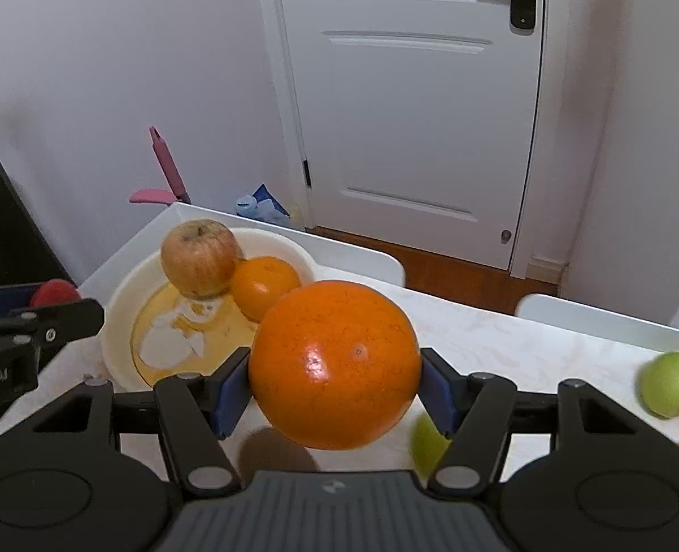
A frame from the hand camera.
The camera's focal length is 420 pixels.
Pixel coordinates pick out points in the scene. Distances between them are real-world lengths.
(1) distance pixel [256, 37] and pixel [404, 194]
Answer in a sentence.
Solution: The vector from pixel [256, 37] to pixel [404, 194] has a length of 27.9 in.
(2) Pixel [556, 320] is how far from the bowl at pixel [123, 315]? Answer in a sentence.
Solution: In the real scene, the bowl at pixel [123, 315] and pixel [556, 320] are separated by 15.0 in, point to point.
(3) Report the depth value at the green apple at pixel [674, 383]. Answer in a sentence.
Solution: The camera sees the green apple at pixel [674, 383] at a depth of 9.0 in.
